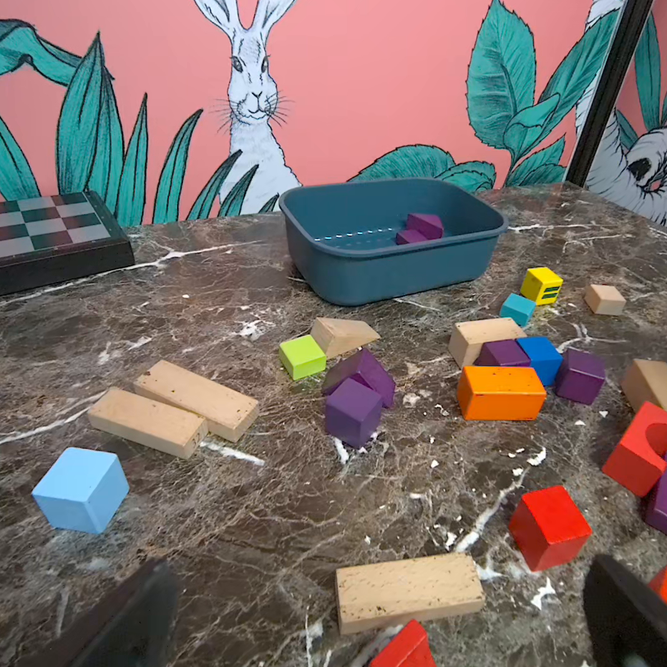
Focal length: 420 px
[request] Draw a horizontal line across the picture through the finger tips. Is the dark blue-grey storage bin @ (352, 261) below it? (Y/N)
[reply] N.
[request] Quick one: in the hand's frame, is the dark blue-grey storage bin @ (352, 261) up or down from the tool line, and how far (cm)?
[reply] It's 2.8 centimetres down.
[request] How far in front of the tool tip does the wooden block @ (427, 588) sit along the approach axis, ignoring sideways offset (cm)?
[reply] 7.5 centimetres from the fingertips.
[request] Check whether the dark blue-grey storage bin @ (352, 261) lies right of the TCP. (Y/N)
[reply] N.
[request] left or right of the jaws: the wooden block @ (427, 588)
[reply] From what I can see, right.
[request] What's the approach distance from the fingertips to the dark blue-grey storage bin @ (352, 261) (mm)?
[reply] About 320 millimetres.
